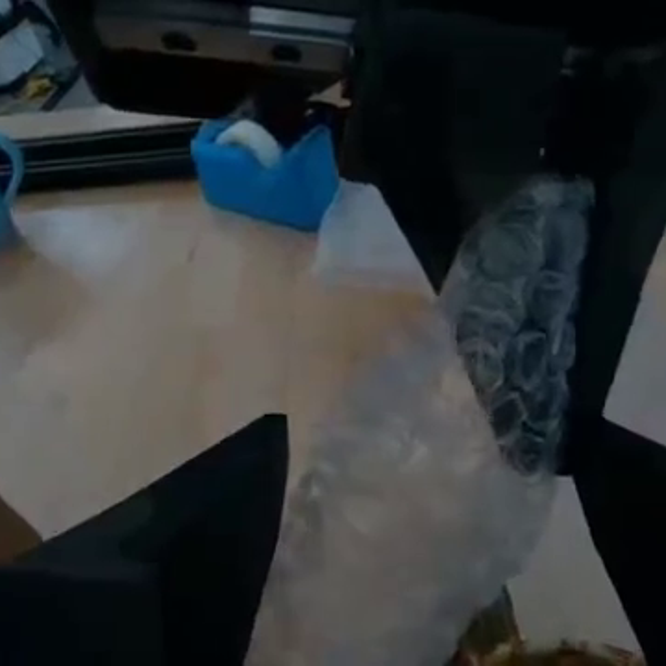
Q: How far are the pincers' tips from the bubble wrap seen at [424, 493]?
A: 10 mm
